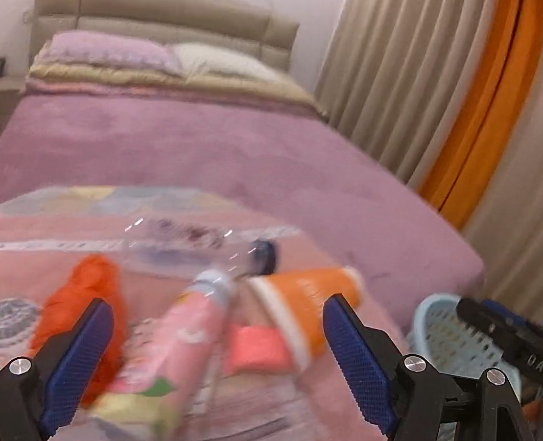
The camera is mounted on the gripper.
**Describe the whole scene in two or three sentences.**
A bed with a mauve cover and pillows at its padded headboard fills most of the view, with long curtains hanging to the right. Several items lie on a patterned cloth at the near end, including a pink container with a white cap, a clear one with a dark cap, and some orange and red objects. Blue-padded gripper fingers reach in from the bottom, and part of a pale, basket-like container is visible at the right.

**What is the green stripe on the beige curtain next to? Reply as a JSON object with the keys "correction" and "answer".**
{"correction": "The stripe on the curtain is orange, not green.", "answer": "It has beige curtain on both sides of it."}

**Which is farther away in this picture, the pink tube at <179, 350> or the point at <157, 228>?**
the point at <157, 228>

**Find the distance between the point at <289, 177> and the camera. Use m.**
around 1.061 m

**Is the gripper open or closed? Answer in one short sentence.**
The gripper is open.

